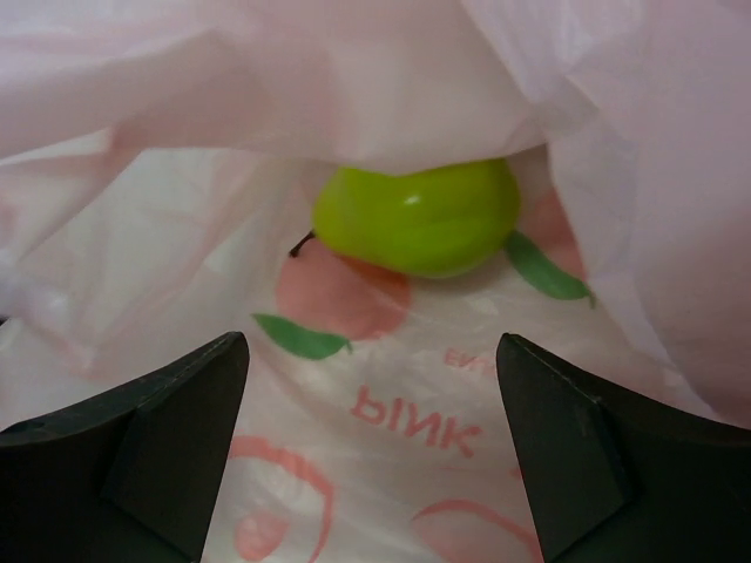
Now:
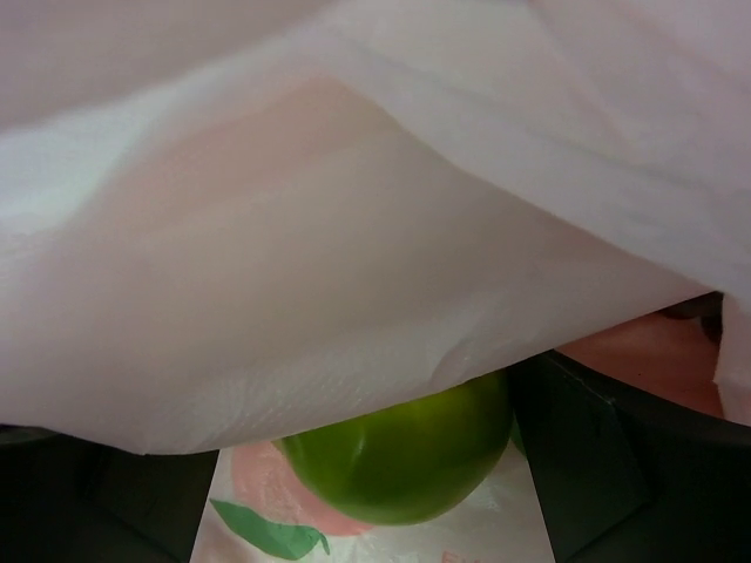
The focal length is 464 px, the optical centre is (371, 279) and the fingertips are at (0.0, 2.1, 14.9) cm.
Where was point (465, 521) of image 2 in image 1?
[469, 321]
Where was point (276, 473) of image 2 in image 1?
[315, 291]
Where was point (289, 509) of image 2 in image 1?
[321, 320]
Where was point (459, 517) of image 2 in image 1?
[465, 318]
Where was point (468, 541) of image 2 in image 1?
[470, 338]
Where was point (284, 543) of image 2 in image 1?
[314, 346]
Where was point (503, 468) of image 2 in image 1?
[502, 286]
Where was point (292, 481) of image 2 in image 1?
[328, 297]
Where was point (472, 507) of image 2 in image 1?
[476, 311]
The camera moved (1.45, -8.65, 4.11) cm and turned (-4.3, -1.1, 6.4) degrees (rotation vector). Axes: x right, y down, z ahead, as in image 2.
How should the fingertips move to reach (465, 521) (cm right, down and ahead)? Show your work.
Same point in image 1: (469, 321)
Lens distortion: small
Corrected for the turn = (469, 321) rotated by (4.3, 1.1, -6.4) degrees = (480, 275)
Parallax in y = 275 − 521 = -246 px
Pixels from centre = 275 − 279 = -4 px
Depth = (focal length × move down − pixels from centre × move ahead) / parallax = (464 × (-8.65) − (-4) × 4.11) / (-246) = (-4013.6 − (-16.44)) / (-246) = -3997.16 / (-246) = 16.2 cm
Right of the camera = (x − centre x) × depth / focal length = (465 − 371) × 16.2 / 464 = 3.3 cm
Down from the camera = (y − centre y) × depth / focal length = (521 − 279) × 16.2 / 464 = 8.4 cm
From the fingertips = (right, down, depth) − fingertips = (3.3, 8.4, 16.2) − (0.0, 2.1, 14.9) = (3.3, 6.3, 1.3) cm
Would closing now pinch that exact spot? no
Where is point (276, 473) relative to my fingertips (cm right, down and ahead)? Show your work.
Same point in image 1: (315, 291)
Lens distortion: small
Corrected for the turn = (315, 291) rotated by (4.3, 1.1, -6.4) degrees = (324, 262)
Parallax in y = 262 − 473 = -211 px
Pixels from centre = 262 − 279 = -17 px
Depth = (focal length × move down − pixels from centre × move ahead) / parallax = (464 × (-8.65) − (-17) × 4.11) / (-211) = (-4013.6 − (-69.87)) / (-211) = -3943.73 / (-211) = 18.7 cm
Right of the camera = (x − centre x) × depth / focal length = (276 − 371) × 18.7 / 464 = -3.8 cm
Down from the camera = (y − centre y) × depth / focal length = (473 − 279) × 18.7 / 464 = 7.8 cm
From the fingertips = (right, down, depth) − fingertips = (-3.8, 7.8, 18.7) − (0.0, 2.1, 14.9) = (-3.8, 5.7, 3.8) cm
Would closing now pinch that exact spot? no
